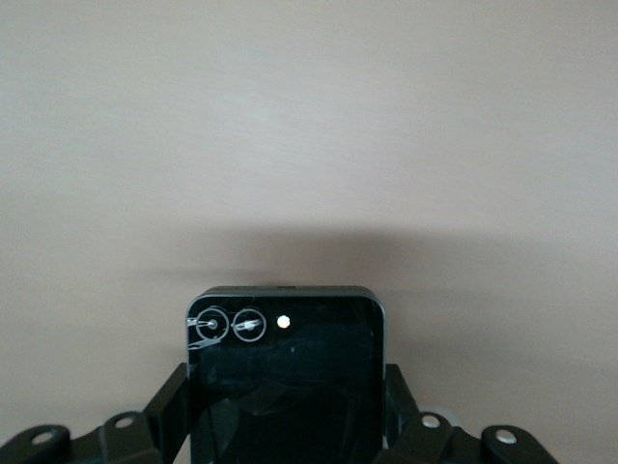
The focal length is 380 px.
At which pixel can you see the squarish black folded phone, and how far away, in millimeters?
[285,382], 131 millimeters

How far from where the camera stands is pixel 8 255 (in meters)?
0.199

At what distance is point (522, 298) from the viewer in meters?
0.194

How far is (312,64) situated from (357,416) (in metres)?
0.157

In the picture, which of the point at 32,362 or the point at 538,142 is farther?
the point at 32,362

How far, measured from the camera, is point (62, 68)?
18.6 centimetres

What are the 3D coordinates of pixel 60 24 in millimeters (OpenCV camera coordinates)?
(-124, -104, 183)

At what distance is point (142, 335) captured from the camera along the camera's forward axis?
20.3 cm

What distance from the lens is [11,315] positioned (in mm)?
203

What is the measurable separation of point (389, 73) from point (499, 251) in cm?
10.5

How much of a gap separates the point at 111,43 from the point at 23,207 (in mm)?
97

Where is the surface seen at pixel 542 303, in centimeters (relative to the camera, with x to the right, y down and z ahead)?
(12.0, 3.5, 19.4)

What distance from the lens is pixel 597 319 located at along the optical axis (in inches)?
7.65

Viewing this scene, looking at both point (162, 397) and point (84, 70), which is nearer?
point (162, 397)

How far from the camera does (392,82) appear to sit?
183mm

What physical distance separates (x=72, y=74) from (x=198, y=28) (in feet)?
0.223

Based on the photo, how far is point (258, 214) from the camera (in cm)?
19.3

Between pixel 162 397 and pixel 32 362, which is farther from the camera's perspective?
pixel 32 362
